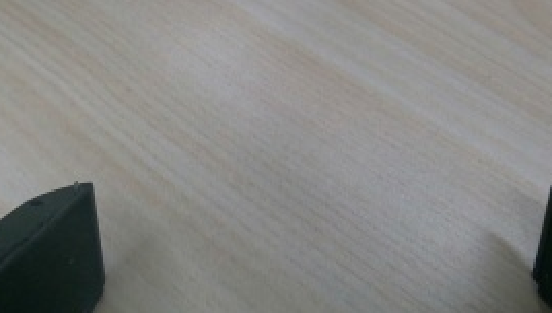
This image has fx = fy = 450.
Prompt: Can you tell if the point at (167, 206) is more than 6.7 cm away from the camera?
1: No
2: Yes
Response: 2: Yes

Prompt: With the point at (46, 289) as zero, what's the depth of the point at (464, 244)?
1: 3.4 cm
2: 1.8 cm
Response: 1: 3.4 cm

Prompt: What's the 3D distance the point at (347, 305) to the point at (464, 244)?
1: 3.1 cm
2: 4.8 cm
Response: 1: 3.1 cm

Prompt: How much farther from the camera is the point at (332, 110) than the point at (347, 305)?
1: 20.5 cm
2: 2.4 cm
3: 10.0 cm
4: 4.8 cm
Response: 2: 2.4 cm

